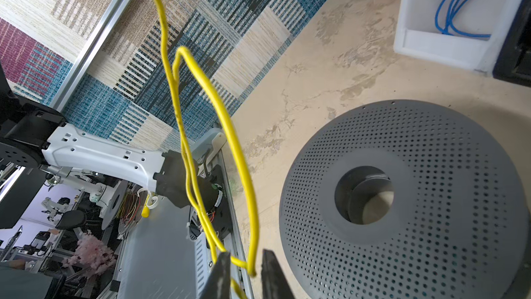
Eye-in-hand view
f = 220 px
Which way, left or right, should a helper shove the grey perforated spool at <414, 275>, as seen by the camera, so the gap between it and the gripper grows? Right.
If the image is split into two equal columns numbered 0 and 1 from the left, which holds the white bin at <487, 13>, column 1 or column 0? Column 1.
